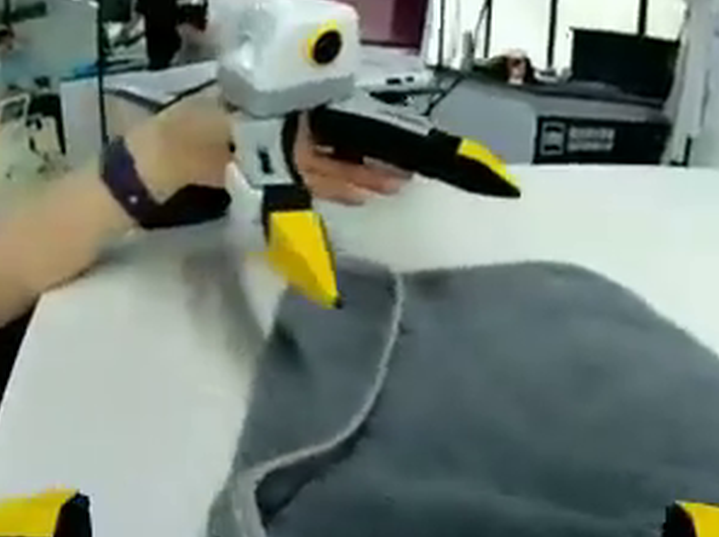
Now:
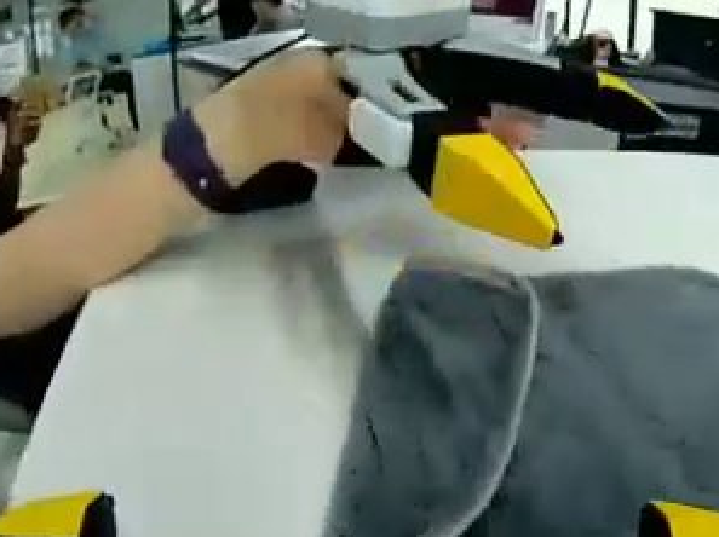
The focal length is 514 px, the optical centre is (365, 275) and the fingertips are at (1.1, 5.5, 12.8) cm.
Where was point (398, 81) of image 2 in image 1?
[267, 149]
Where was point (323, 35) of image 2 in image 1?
[228, 90]
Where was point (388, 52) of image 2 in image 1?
[271, 117]
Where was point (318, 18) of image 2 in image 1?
[224, 76]
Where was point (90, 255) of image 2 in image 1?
[40, 263]
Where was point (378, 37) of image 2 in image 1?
[264, 105]
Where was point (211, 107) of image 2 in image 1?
[140, 136]
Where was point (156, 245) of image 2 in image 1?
[93, 255]
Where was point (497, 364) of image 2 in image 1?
[366, 343]
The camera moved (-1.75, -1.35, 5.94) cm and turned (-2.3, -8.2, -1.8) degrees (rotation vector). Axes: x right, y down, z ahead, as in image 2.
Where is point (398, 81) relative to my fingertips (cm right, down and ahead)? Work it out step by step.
Match in image 1: (267, 149)
Lens distortion: too large to triangulate
Estimated depth ≈ 20.5 cm
Right of the camera ≈ 1.4 cm
Down from the camera ≈ -8.2 cm
From the fingertips = (right, down, depth) − fingertips = (1.4, -8.2, 20.5) − (1.1, 5.5, 12.8) = (0.3, -13.7, 7.7) cm
Is that point where the fingertips would close? no
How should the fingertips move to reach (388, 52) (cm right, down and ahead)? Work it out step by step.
Match in image 1: (271, 117)
Lens distortion: too large to triangulate
Estimated depth ≈ 21.9 cm
Right of the camera ≈ 1.0 cm
Down from the camera ≈ -10.3 cm
From the fingertips = (right, down, depth) − fingertips = (1.0, -10.3, 21.9) − (1.1, 5.5, 12.8) = (-0.1, -15.8, 9.1) cm
Is that point where the fingertips would close? no
